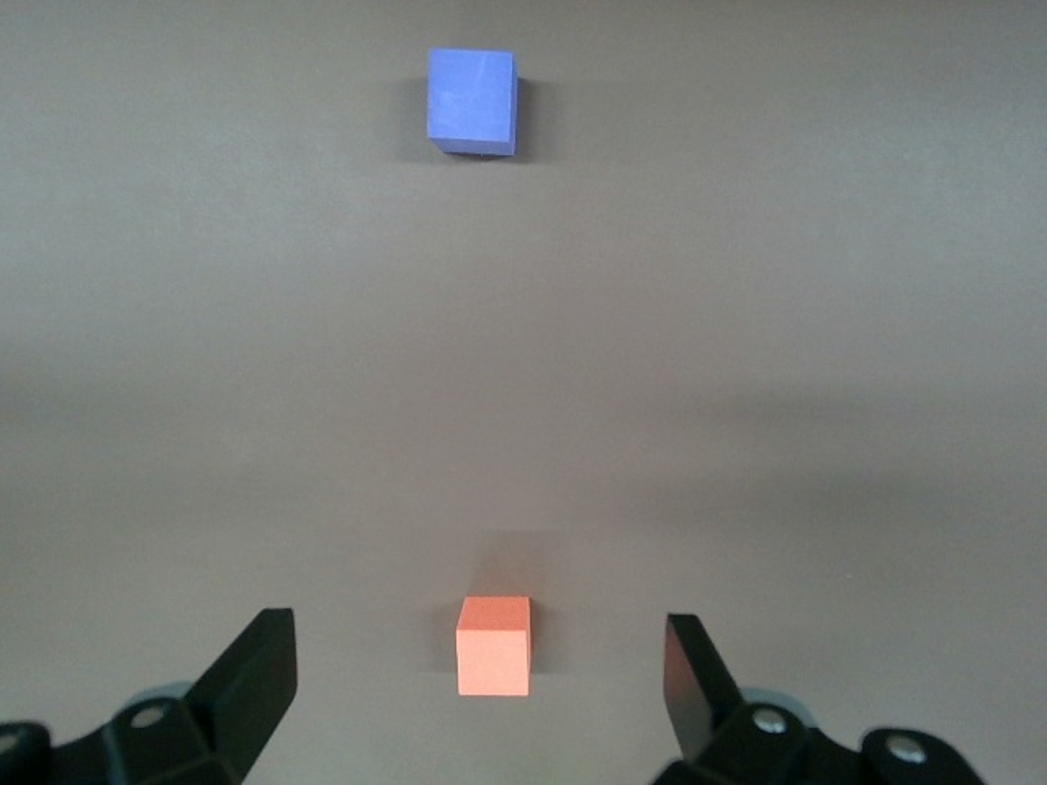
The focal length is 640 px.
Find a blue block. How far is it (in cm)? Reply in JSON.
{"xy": [470, 82], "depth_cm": 44.5}
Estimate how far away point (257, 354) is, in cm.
54.7
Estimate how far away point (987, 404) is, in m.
0.54
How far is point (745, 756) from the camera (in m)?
0.10
